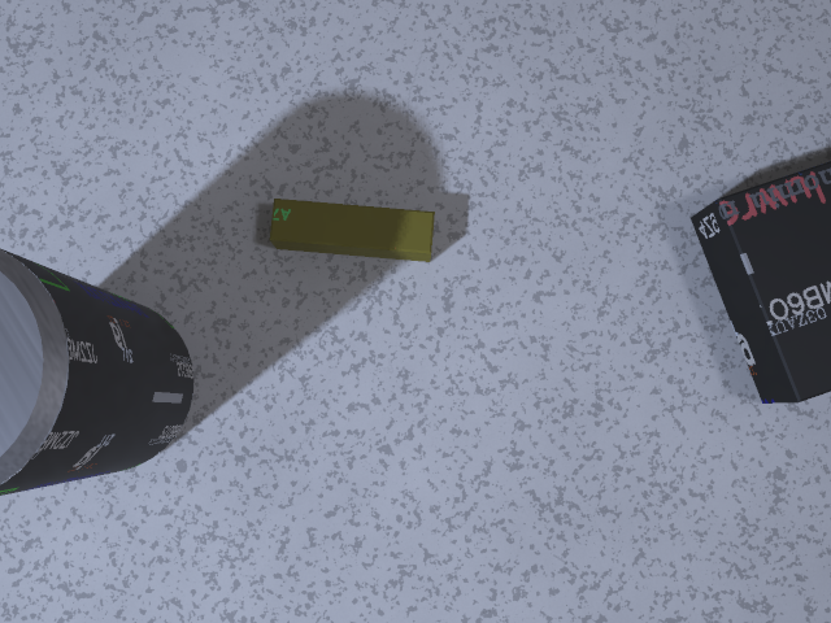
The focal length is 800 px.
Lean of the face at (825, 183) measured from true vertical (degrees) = 90°
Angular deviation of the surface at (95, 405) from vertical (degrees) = 0°
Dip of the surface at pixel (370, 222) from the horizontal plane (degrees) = 0°
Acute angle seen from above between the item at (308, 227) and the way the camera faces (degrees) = 88°
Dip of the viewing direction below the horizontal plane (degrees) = 83°
